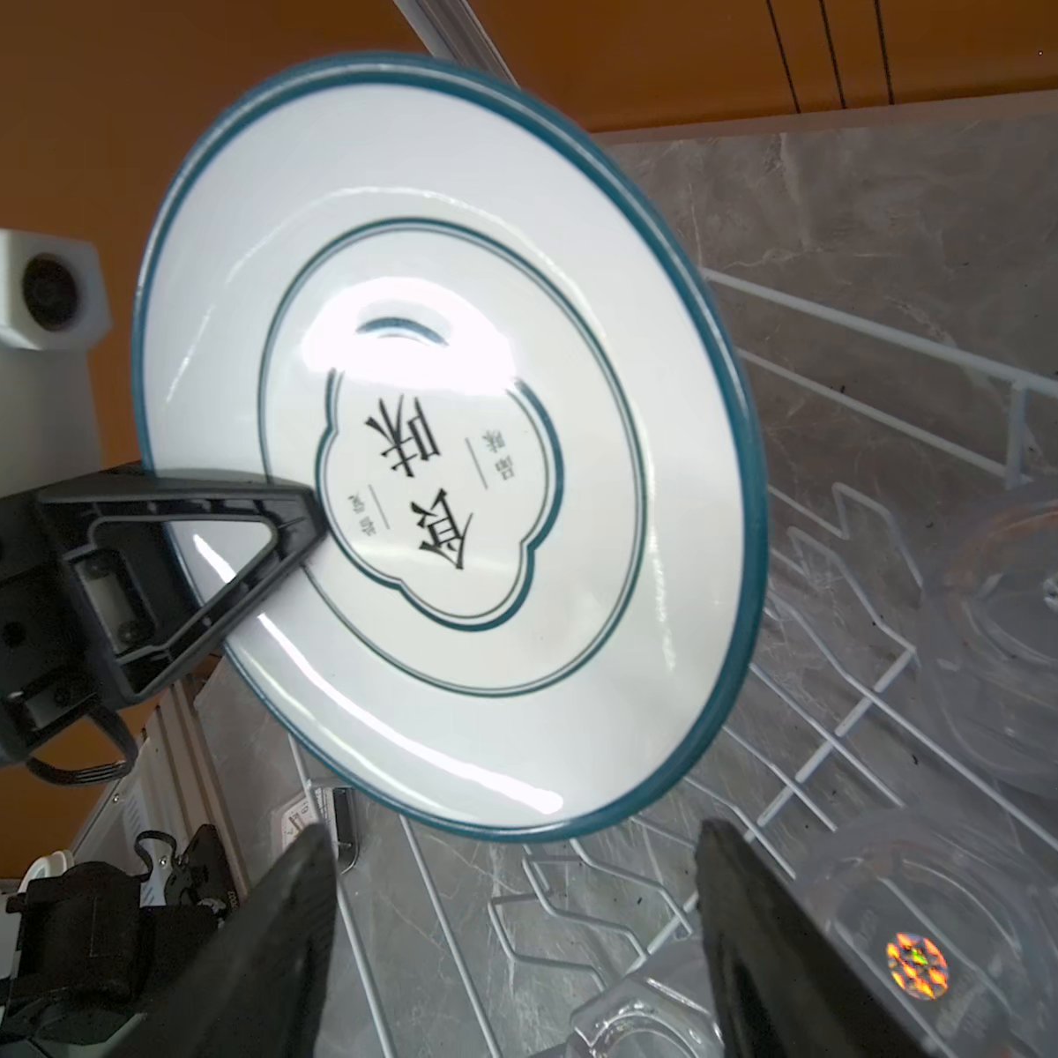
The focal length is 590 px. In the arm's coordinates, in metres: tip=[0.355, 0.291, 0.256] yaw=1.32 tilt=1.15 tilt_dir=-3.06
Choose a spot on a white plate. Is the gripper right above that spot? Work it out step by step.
White plate: pixel (432, 332)
Where the gripper would land: (833, 891)
Error right in the picture: about -0.007 m
Error up in the picture: about 0.099 m
Picture right, in the arm's axes = (cos(yaw), sin(yaw)) = (cos(1.32), sin(1.32)) = (0.248, 0.969)
Picture up, in the arm's axes = (-sin(yaw), cos(yaw)) = (-0.969, 0.248)
Move = error right * picture right + error up * picture up = -0.007 * (0.248, 0.969) + 0.099 * (-0.969, 0.248) = (-0.098, 0.018) m
Target = tip + move = (0.355, 0.291) + (-0.098, 0.018) = (0.257, 0.309) m
Distance to move = sqrt((-0.098)^2 + 0.018^2) = 0.100 m
Lined up (within 0.02 m)? 0.100 >= 0.02, so no
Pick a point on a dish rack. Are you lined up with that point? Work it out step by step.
Dish rack: pixel (532, 935)
Where the gripper would land: (833, 891)
Error right in the picture: about -0.162 m
Error up in the picture: about -0.016 m
Picture right, in the arm's axes = (cos(yaw), sin(yaw)) = (cos(1.32), sin(1.32)) = (0.248, 0.969)
Picture up, in the arm's axes = (-sin(yaw), cos(yaw)) = (-0.969, 0.248)
Move = error right * picture right + error up * picture up = -0.162 * (0.248, 0.969) + (-0.016) * (-0.969, 0.248) = (-0.025, -0.161) m
Target = tip + move = (0.355, 0.291) + (-0.025, -0.161) = (0.330, 0.130) m
Distance to move = sqrt((-0.025)^2 + (-0.161)^2) = 0.163 m
Lined up (within 0.02 m)? 0.163 >= 0.02, so no
